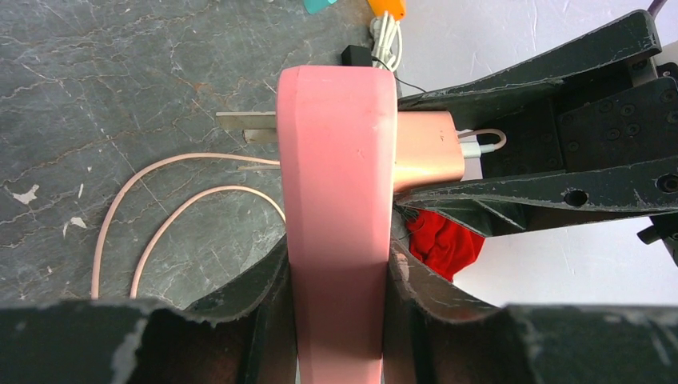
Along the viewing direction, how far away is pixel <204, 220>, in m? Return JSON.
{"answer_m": 0.250}
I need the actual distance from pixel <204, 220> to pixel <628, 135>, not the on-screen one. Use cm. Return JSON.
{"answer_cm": 25.9}
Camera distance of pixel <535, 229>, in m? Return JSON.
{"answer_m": 0.195}
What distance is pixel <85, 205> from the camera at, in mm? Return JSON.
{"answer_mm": 188}
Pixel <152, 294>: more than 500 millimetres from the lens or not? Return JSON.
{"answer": false}
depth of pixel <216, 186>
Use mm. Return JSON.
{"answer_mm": 264}
